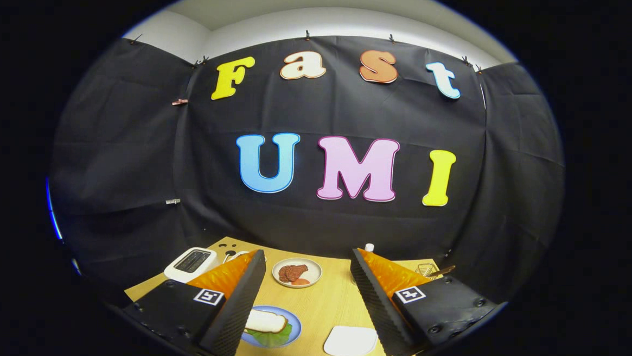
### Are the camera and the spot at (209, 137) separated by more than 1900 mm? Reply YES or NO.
NO

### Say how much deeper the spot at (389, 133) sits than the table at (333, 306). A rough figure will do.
305 mm

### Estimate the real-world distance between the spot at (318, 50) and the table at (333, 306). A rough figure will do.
1333 mm

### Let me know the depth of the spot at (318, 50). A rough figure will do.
744 mm

